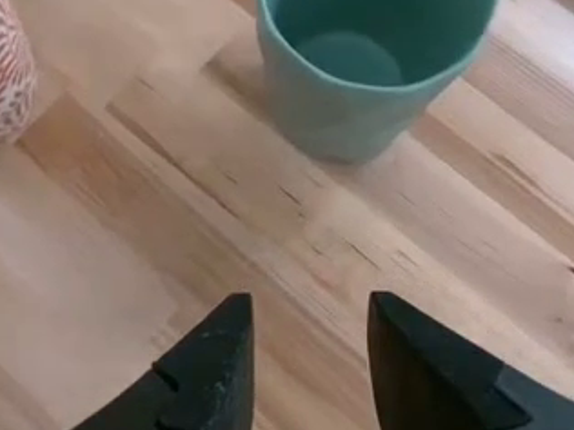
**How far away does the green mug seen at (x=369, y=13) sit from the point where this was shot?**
about 11.3in

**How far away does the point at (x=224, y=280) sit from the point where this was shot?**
about 11.1in

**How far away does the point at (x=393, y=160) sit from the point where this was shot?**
about 11.9in

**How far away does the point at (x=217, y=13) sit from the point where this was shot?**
about 12.4in

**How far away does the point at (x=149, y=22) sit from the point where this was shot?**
about 12.3in

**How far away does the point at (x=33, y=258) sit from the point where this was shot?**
about 10.9in

